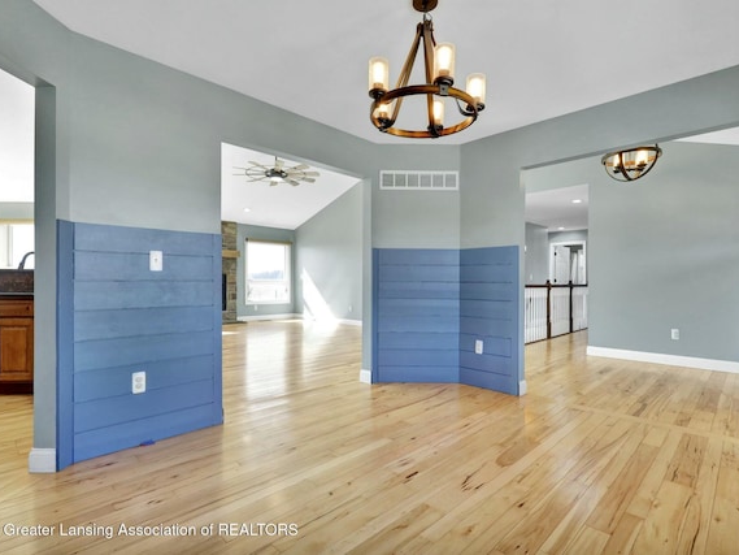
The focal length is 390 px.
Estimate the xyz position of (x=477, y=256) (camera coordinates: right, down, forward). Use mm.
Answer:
(1130, -217, 4042)

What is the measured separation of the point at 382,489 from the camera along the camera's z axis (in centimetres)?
204

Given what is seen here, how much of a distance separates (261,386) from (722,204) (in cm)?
577

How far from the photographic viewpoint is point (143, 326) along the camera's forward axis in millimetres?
2621

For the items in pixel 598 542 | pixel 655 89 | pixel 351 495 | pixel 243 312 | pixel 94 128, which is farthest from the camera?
pixel 243 312

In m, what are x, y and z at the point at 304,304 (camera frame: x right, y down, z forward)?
(-1.92, 0.81, 11.64)

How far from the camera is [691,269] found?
4.83 meters

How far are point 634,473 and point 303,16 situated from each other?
3206 millimetres

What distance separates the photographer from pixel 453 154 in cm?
423

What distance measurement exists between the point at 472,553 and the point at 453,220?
10.5 feet

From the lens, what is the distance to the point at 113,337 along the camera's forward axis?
98.2 inches

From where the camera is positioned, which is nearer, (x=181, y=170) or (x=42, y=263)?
(x=42, y=263)

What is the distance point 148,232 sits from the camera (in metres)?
2.64

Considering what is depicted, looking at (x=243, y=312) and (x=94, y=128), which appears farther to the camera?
(x=243, y=312)

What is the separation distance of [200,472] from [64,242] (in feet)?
5.06

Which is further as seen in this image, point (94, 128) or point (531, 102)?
point (531, 102)

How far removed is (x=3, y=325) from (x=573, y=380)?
5746mm

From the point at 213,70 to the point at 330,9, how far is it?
1.12m

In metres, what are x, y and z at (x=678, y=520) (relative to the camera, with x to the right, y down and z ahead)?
(1.43, 1.12, 1.77)

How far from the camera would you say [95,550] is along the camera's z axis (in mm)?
1592

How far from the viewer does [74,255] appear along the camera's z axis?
235cm

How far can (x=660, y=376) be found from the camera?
442 cm

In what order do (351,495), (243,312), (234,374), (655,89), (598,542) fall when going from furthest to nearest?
(243,312) > (234,374) > (655,89) > (351,495) > (598,542)
